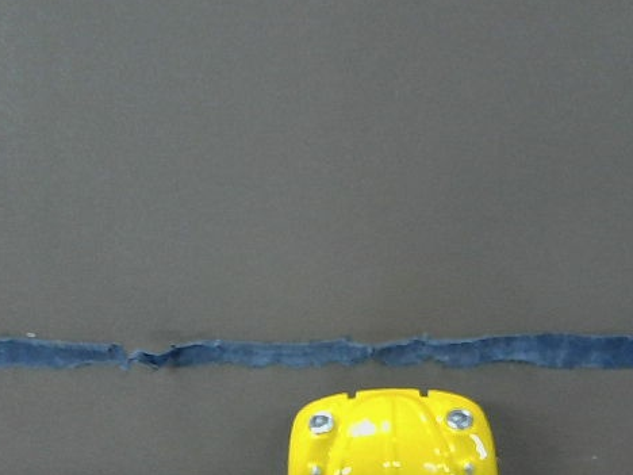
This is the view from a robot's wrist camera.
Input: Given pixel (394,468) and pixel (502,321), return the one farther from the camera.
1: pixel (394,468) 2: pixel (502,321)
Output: 2
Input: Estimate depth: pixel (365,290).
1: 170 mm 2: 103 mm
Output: 1
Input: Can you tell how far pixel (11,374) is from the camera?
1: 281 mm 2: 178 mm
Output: 2
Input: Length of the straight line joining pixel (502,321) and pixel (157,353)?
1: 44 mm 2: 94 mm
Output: 2
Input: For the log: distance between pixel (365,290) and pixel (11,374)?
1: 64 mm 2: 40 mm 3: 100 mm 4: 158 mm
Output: 3
